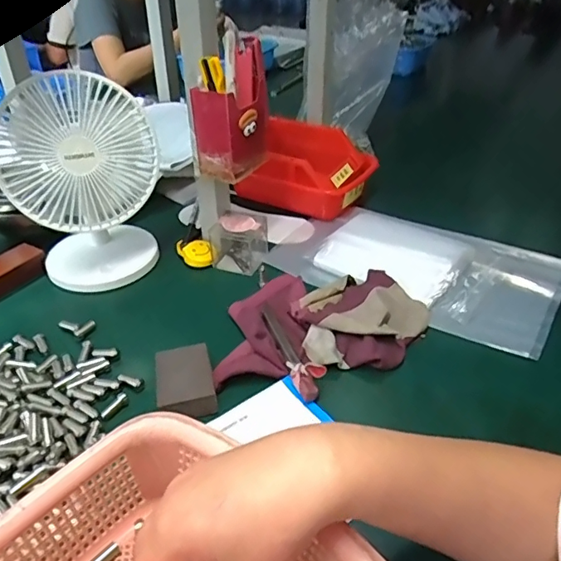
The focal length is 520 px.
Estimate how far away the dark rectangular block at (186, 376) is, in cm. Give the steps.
Opposite edges: (195, 344), (195, 418)
Physical size ≈ 6.8 cm
Apparent size = 418 - 344 = 74 px
Depth = focal length · physical size / apparent size = 520 · 6.8 / 74 = 47.8 cm
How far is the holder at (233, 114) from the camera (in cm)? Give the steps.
Opposite edges: (240, 38), (255, 169)
Physical size ≈ 14.7 cm
Apparent size = √((255 - 240)² + (169 - 38)²) = 132 px
Depth = focal length · physical size / apparent size = 520 · 14.7 / 132 = 57.9 cm
